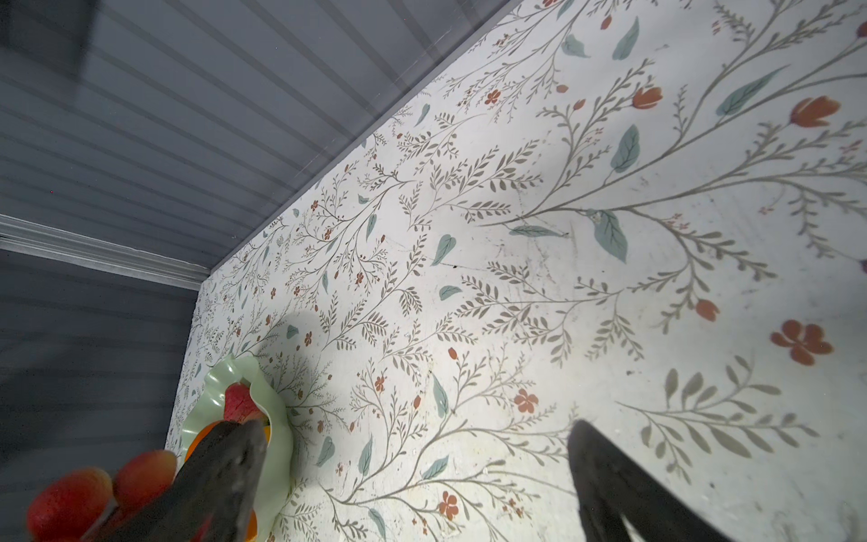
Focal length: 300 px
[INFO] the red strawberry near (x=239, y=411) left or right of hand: Left.
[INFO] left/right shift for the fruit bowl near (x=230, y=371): Left 22 centimetres.
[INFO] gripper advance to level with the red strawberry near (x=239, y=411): 18 centimetres.
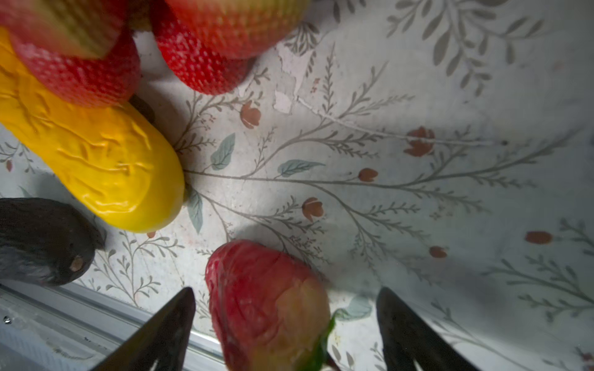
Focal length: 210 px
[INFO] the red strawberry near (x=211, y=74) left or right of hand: Left.
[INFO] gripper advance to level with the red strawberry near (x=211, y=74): 3 centimetres.
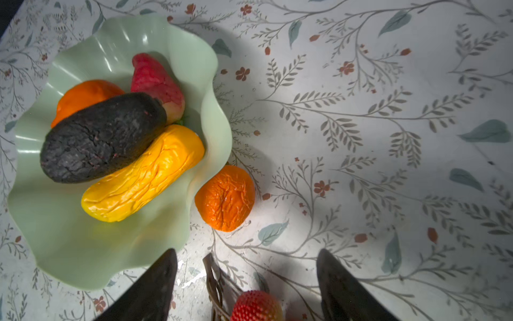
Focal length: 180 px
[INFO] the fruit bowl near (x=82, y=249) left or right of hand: Left.
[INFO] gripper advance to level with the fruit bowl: 5 centimetres.
